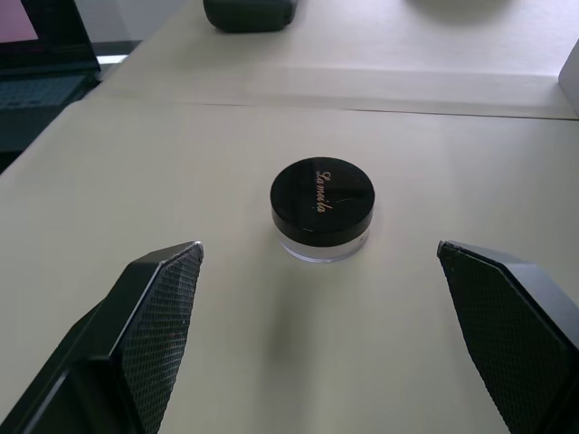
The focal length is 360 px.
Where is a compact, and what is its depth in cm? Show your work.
Pixel: (322, 196)
Edges: (322, 157), (322, 261)
Size in the image = 261 - 157 = 104 px
Actual size ≈ 5.6 cm
Distance = focal length · actual size / size in the image = 360 · 5.6 / 104 = 19.4 cm
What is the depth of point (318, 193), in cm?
17.8
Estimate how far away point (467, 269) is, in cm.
8.6
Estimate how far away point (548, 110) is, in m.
0.251
